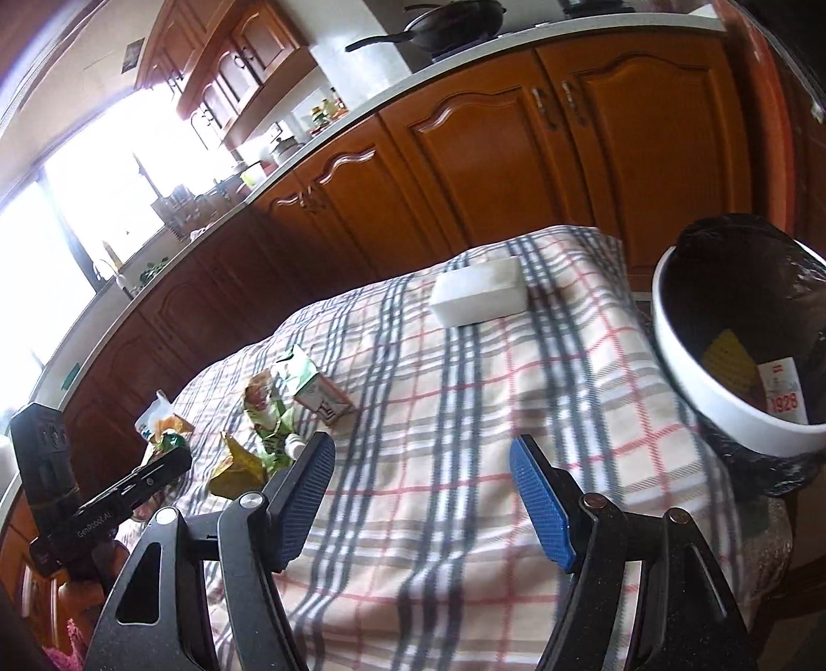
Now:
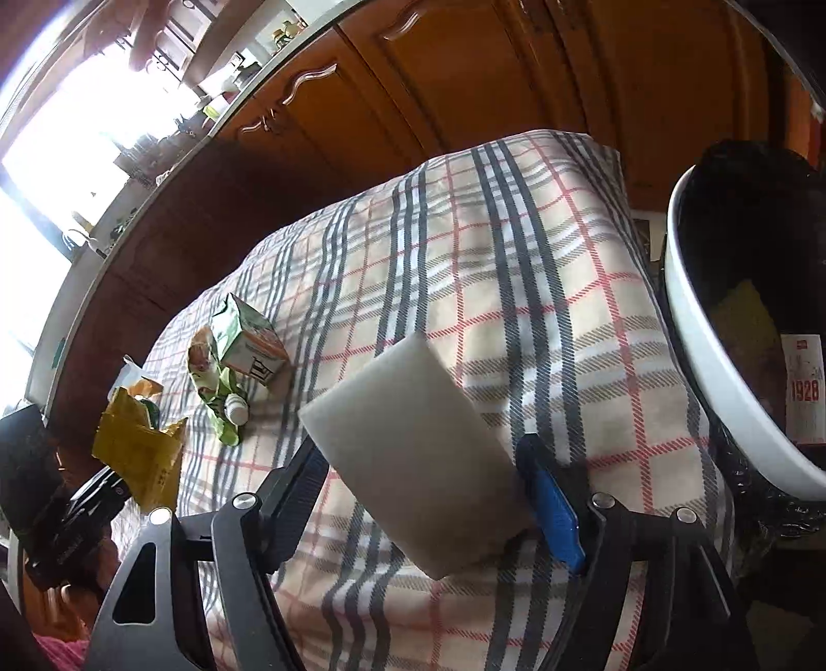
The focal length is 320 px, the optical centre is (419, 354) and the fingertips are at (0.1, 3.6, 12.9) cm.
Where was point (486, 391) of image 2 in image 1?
[530, 412]
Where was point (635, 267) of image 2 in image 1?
[633, 323]
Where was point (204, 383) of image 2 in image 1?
[259, 421]
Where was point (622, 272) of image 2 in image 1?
[624, 326]
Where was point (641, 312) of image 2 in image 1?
[639, 350]
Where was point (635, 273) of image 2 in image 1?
[634, 327]
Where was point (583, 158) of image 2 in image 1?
[593, 248]
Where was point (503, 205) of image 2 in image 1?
[535, 287]
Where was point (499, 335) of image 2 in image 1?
[539, 376]
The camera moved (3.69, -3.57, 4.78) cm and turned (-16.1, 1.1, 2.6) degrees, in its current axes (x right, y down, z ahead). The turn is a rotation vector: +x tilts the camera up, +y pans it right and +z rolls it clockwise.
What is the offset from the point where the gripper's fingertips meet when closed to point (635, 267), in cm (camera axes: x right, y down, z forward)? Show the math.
Match in image 1: (633, 323)
Lens distortion: too large to triangulate
Depth ≈ 12.2 cm
Right of the camera ≈ 10.3 cm
Down from the camera ≈ -4.1 cm
From the fingertips = (right, down, depth) - fingertips = (10.3, -4.1, 12.2) - (0.1, 3.6, 12.9) = (10.2, -7.7, -0.7) cm
Is that point where the fingertips would close? no
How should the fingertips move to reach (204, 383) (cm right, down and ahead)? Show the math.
Match in image 1: (259, 421)
Lens distortion: too large to triangulate
Depth ≈ 24.4 cm
Right of the camera ≈ -19.7 cm
Down from the camera ≈ 2.7 cm
From the fingertips = (right, down, depth) - fingertips = (-19.7, 2.7, 24.4) - (0.1, 3.6, 12.9) = (-19.8, -0.9, 11.5) cm
Is that point where the fingertips would close? no
